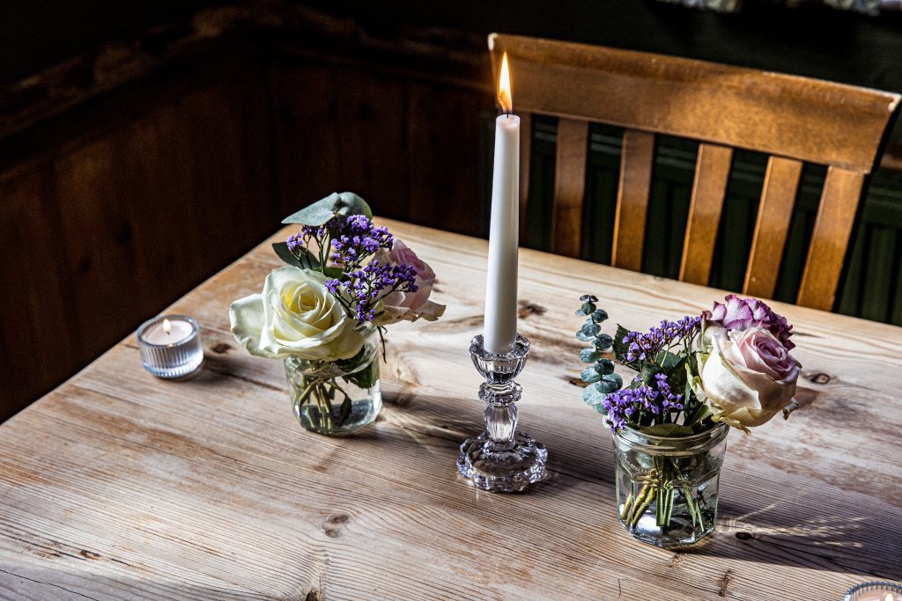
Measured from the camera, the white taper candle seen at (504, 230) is 41 inches away.
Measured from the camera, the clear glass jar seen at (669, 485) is 42 inches away.
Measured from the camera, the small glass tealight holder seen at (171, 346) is 49 inches away.
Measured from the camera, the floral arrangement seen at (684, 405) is 40 inches away.
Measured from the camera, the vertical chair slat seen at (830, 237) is 57 inches away.
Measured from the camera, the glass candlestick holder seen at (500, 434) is 45 inches away.
